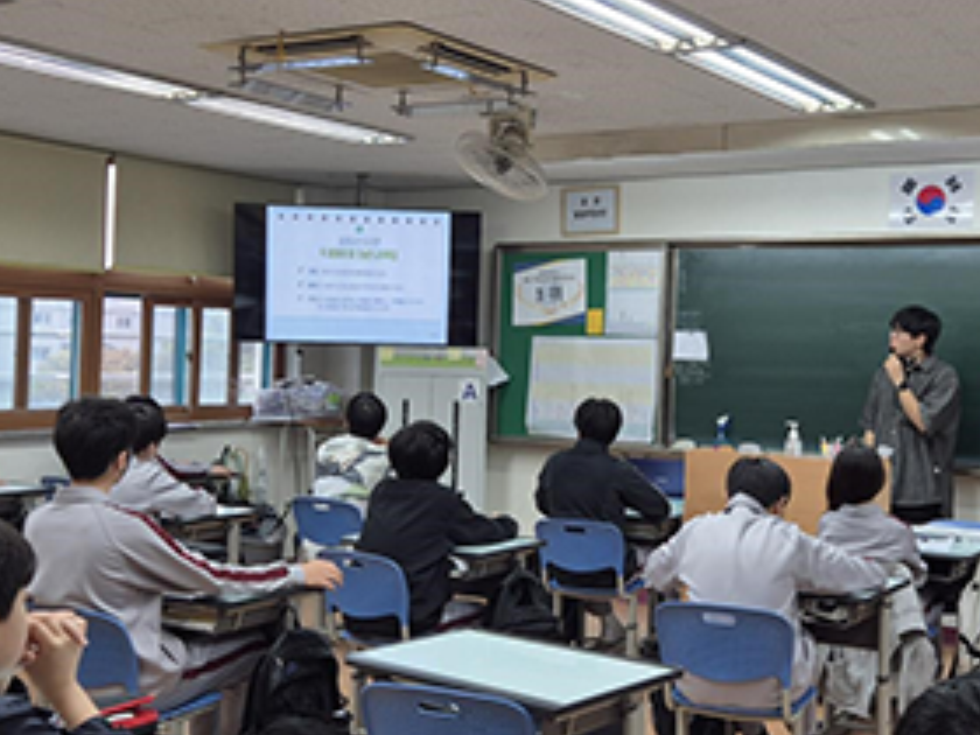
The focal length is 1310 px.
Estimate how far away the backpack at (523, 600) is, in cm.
442.6
